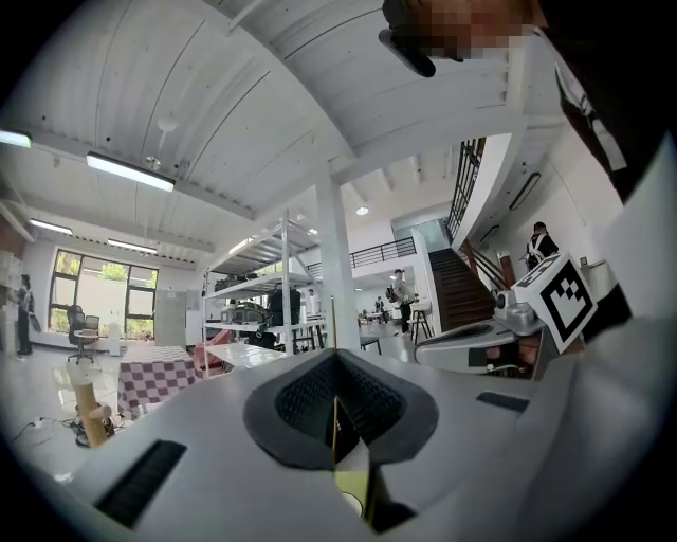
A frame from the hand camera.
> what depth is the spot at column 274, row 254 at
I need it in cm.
193.1 centimetres
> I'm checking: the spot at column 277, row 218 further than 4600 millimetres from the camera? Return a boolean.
False
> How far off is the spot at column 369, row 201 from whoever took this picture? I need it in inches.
288.8 inches
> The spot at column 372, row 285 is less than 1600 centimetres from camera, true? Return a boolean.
True
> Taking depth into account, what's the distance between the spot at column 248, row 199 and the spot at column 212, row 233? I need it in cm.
154.1 centimetres
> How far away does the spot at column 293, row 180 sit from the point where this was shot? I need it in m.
2.050 metres
